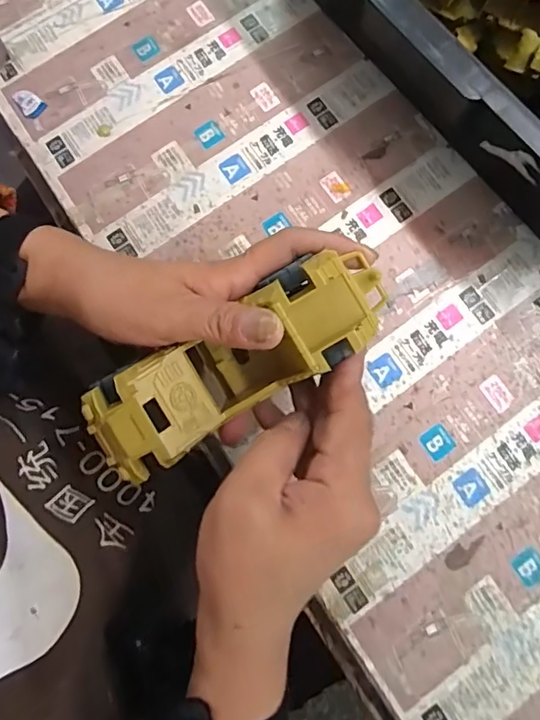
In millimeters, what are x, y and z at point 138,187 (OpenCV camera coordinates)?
(-103, -144, 390)

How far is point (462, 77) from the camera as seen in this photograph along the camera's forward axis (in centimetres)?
28.1

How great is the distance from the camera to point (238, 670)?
0.863 ft

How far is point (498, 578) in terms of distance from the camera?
383mm

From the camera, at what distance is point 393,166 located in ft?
1.264

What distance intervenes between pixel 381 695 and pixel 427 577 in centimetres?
7.7

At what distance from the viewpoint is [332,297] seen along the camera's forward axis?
27.0 cm

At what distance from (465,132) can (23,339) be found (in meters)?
0.333

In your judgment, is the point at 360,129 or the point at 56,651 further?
the point at 360,129

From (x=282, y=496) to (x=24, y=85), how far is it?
1.256 feet

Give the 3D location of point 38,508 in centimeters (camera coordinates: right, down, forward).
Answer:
(-12.8, 7.2, 31.2)

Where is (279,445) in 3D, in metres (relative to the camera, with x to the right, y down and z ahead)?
(0.005, 0.035, 0.274)

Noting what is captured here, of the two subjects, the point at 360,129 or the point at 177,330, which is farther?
the point at 360,129

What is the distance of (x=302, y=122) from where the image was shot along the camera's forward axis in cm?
38.7

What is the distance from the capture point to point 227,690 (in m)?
0.266

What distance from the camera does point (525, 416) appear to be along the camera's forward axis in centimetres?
38.3

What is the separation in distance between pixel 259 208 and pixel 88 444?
0.674 ft

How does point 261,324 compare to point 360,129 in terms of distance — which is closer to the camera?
point 261,324

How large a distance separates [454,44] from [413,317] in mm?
187

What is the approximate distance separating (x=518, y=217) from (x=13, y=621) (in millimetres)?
395

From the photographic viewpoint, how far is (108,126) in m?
0.391
